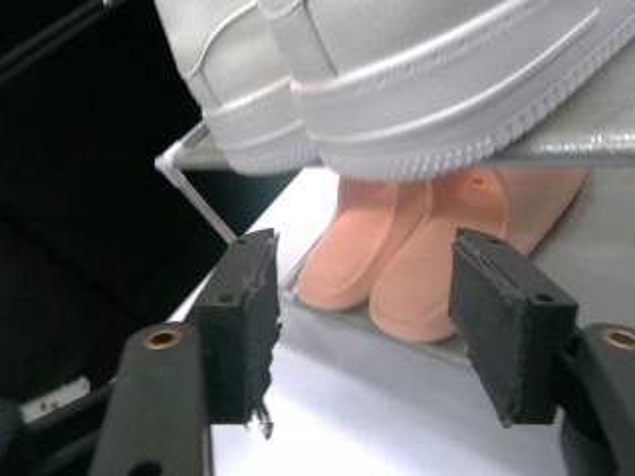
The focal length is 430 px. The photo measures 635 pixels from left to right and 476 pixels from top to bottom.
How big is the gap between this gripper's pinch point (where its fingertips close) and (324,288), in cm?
27.8

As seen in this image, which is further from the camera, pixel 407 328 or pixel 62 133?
pixel 62 133

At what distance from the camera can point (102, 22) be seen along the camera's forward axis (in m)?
1.096

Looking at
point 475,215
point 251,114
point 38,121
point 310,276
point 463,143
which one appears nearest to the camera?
point 463,143

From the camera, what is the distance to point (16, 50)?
975 millimetres

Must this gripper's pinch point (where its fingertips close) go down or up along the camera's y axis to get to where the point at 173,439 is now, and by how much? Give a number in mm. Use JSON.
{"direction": "down", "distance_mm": 17}

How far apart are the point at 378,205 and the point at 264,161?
10.45 inches

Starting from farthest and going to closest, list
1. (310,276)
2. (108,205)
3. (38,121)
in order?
(108,205)
(38,121)
(310,276)

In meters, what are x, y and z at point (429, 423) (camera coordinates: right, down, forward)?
(0.075, 0.124, 0.285)

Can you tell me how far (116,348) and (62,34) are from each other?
84.6cm

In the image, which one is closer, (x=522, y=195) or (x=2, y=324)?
(x=522, y=195)

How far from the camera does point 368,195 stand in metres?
0.474

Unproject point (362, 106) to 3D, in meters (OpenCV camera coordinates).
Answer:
(0.014, -0.040, 0.131)

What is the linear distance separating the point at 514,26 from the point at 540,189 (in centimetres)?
24.4

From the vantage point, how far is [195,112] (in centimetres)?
130.5

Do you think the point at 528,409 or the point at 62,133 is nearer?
the point at 528,409

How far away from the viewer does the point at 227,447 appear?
36.7 centimetres

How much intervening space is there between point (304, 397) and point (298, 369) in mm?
31

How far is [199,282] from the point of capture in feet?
4.716

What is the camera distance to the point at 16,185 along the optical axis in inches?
41.47

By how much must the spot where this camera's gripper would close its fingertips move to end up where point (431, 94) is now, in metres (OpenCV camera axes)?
(0.021, -0.047, 0.009)

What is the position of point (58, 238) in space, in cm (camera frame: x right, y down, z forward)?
(-67.5, 0.3, 113.8)

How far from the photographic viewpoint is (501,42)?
114mm

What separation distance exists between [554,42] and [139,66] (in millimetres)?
1260

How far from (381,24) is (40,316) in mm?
1280

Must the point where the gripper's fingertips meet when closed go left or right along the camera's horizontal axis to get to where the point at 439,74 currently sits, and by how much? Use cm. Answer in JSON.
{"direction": "right", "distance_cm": 2.2}

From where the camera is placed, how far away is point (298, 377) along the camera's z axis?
1.233ft
